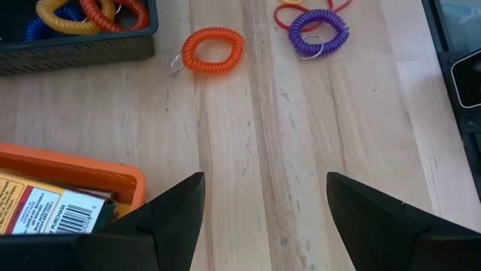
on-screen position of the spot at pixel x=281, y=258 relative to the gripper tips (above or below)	Below.
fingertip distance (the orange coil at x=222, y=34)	148 mm.
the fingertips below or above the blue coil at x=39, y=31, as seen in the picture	Below.
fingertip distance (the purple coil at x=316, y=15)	179 mm.
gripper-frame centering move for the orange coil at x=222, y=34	27 mm to the left, 68 mm up.
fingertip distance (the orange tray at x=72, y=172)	113 mm.
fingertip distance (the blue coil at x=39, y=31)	222 mm.
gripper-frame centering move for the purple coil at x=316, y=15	57 mm to the right, 85 mm up.
